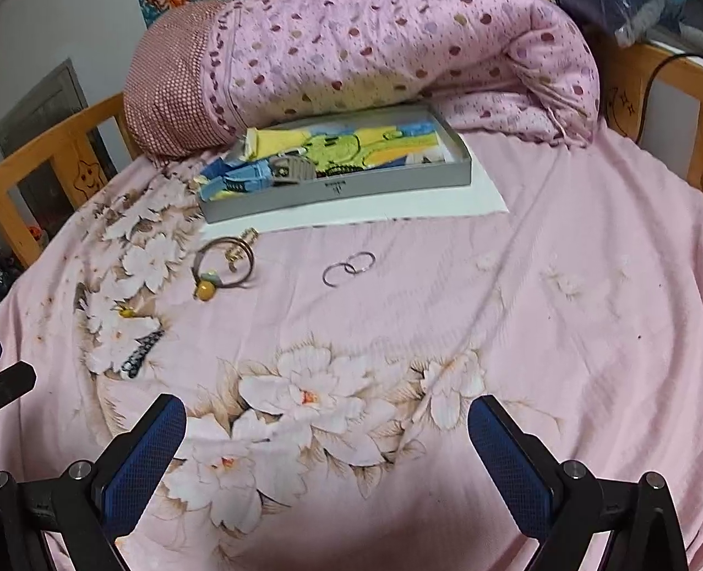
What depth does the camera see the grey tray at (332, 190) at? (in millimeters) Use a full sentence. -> The scene depth at the grey tray at (332, 190) is 391 millimeters.
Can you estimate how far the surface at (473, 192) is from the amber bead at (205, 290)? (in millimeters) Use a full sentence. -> The distance separating the amber bead at (205, 290) and the surface at (473, 192) is roughly 314 millimeters.
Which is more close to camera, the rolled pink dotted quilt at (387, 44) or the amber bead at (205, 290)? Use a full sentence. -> Of the rolled pink dotted quilt at (387, 44) and the amber bead at (205, 290), nearest the camera position is the amber bead.
